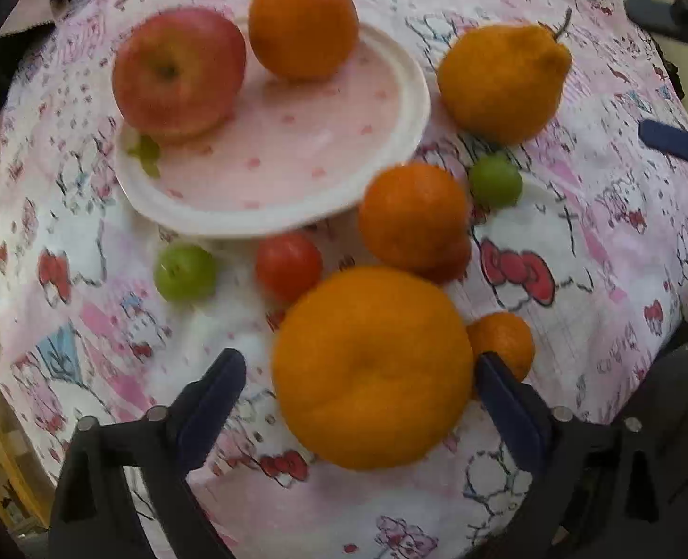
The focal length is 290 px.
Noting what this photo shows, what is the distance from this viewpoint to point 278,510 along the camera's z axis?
11.8cm

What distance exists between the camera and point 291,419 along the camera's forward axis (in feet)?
0.302

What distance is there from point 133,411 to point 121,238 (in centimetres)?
10.0

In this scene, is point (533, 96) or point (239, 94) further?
point (239, 94)

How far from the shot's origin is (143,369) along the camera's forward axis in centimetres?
12.7

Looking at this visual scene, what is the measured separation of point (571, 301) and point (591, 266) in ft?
0.138

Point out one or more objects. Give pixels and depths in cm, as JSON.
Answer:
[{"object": "red apple", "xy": [178, 71], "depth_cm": 9.9}, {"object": "big orange citrus", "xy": [371, 371], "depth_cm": 8.5}, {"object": "pink white-rimmed plate", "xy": [404, 106], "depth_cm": 14.8}]

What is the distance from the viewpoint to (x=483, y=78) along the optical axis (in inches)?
4.78

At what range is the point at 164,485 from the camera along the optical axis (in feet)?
0.136

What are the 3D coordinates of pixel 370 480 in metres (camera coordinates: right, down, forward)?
(0.013, 0.105, 0.125)

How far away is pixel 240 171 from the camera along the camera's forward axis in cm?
15.3

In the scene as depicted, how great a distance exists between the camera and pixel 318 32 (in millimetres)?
118

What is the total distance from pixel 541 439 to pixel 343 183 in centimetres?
13.4

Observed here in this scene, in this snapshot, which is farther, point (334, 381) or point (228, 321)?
point (228, 321)

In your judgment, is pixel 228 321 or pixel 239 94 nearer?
pixel 228 321

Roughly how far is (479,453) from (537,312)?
9.0 cm

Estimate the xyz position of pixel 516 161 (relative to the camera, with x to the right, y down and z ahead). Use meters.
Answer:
(0.119, -0.082, 0.164)

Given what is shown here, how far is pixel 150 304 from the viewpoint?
0.134 metres
